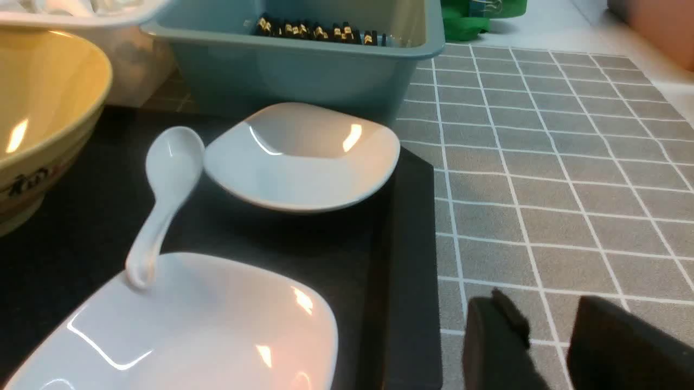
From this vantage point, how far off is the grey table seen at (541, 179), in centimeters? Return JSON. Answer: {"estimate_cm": 38}
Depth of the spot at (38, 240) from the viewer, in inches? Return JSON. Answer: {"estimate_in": 12}
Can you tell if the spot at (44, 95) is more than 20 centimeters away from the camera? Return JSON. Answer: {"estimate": true}
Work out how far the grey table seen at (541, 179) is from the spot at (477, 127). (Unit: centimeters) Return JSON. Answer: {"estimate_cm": 9}
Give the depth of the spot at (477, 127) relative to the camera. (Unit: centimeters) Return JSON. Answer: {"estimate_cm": 44}
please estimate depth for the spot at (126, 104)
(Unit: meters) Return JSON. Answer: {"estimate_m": 0.43}
